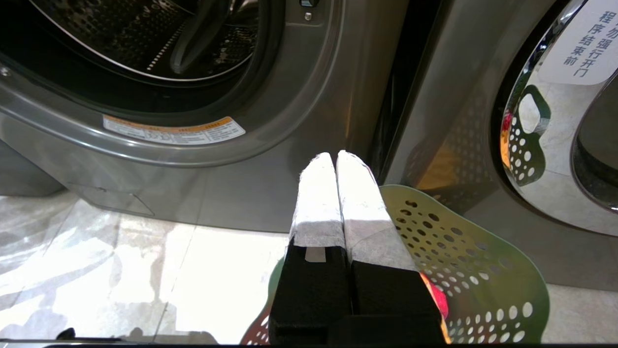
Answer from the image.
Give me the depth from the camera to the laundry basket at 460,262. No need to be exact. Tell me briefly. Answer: That's 549 millimeters.
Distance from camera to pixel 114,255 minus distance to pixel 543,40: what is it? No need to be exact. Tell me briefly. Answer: 495 millimeters behind.
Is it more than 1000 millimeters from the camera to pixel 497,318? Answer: No
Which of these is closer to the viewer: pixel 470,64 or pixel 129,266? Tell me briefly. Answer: Pixel 470,64.
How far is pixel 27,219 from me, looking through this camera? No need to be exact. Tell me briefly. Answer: It's 817 millimeters away.
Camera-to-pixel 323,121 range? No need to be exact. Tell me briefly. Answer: Looks like 441 millimeters.
